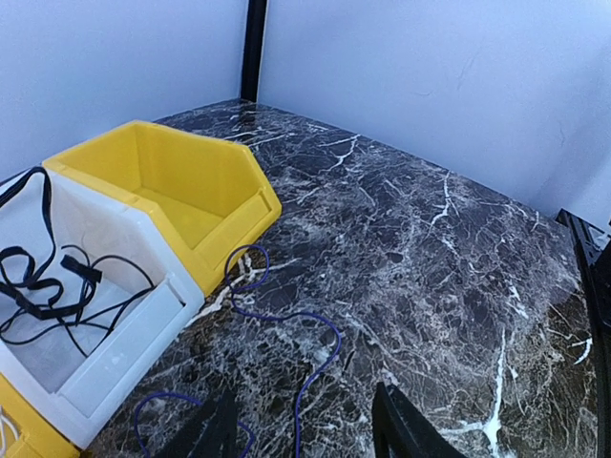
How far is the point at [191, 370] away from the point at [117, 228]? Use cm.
10.0 centimetres or so.

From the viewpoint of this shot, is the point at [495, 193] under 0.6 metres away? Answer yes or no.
Yes

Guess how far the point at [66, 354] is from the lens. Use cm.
Roughly 17.0 centimetres from the viewpoint.

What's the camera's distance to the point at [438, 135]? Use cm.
Maybe 55.7 centimetres.

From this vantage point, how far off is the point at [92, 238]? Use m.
The depth is 0.207 metres.

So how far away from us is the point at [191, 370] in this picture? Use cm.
18.6 centimetres.

